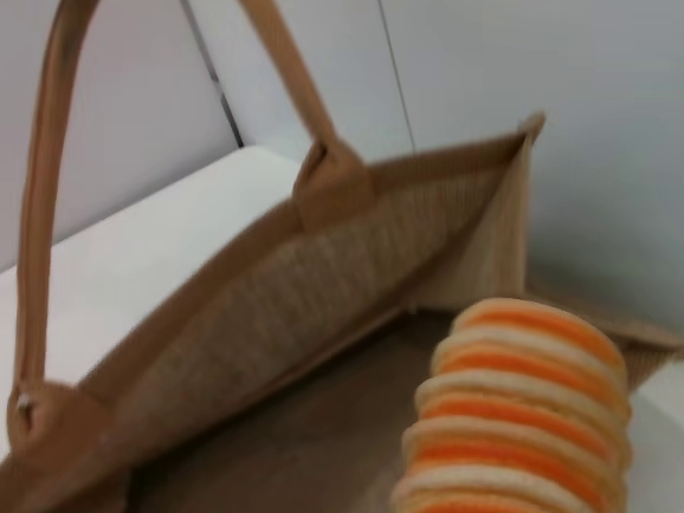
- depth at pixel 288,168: 89.3 cm.
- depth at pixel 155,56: 88.9 cm.
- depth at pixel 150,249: 80.9 cm.
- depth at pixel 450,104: 55.2 cm.
